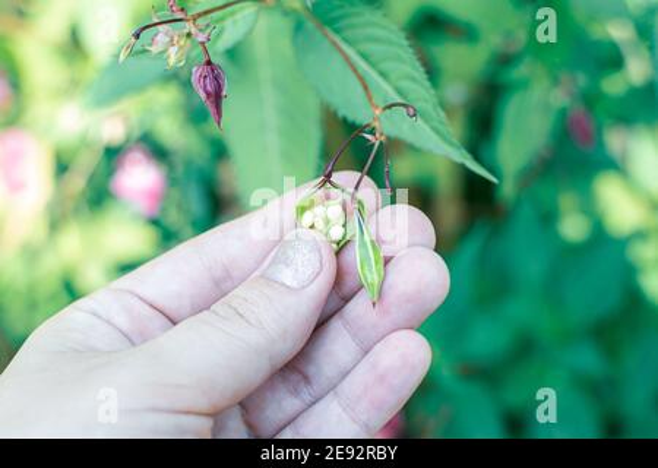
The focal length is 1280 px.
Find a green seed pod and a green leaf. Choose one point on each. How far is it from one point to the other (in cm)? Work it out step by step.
Green seed pod: pixel (367, 255), depth: about 35.4 cm
Green leaf: pixel (271, 111), depth: about 38.4 cm
Offset across the image: about 5.1 cm
Depth offset = 38.4 - 35.4 = 3.0 cm
Straight-line distance = sqrt(offset across the image^2 + depth offset^2) = sqrt(5.1^2 + 3.0^2) = 5.9 cm
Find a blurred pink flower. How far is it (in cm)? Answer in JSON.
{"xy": [139, 180], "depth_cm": 55.6}
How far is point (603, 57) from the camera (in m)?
0.482
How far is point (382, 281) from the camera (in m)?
0.365
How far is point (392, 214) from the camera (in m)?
0.374
